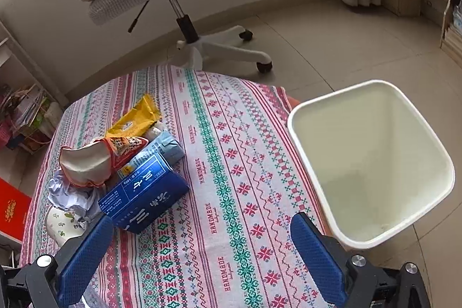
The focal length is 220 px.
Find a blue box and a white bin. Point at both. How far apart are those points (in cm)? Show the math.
Blue box: pixel (152, 188), depth ~ 25.5 cm
White bin: pixel (376, 164), depth ~ 33.9 cm
Gap across the image ~ 41.2 cm
Depth gap = 33.9 - 25.5 = 8.4 cm
Total distance = sqrt(gap across the image**2 + depth gap**2) = sqrt(41.2**2 + 8.4**2) = 42.0 cm
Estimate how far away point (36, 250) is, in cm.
34.5
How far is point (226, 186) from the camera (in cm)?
27.8
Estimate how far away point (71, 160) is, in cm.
26.8
